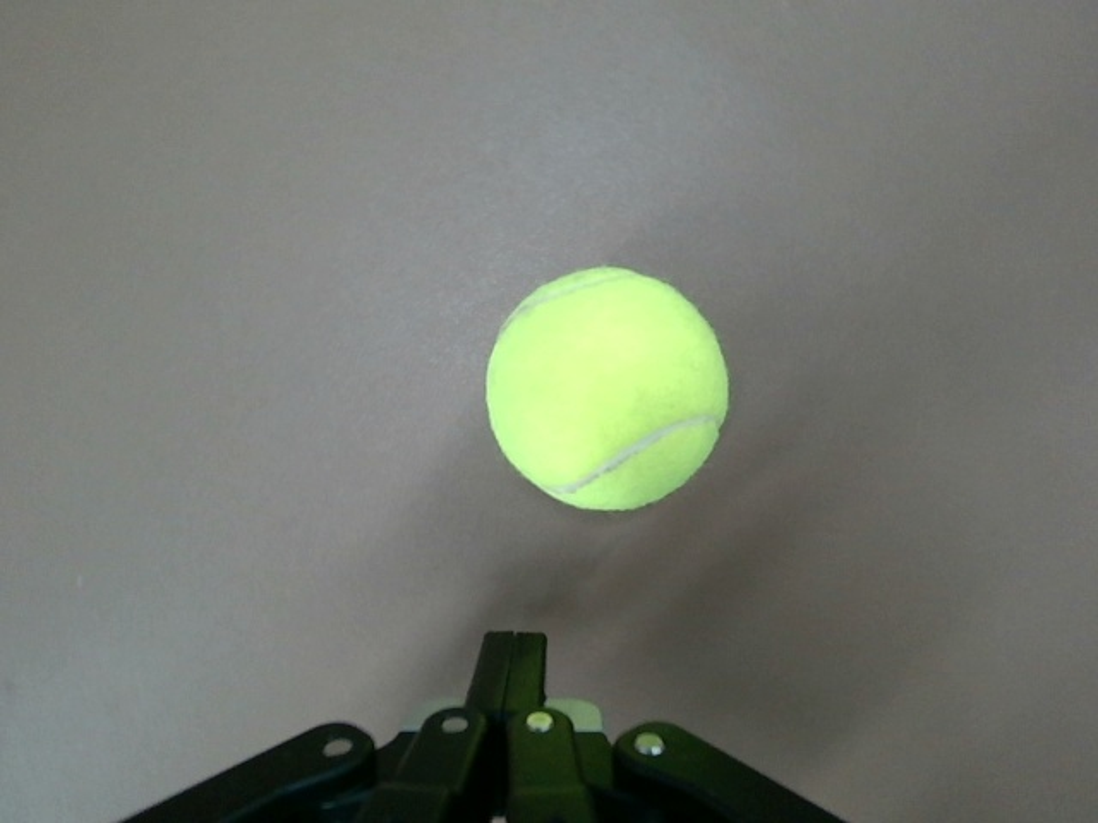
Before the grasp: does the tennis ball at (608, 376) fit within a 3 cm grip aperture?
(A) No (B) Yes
A
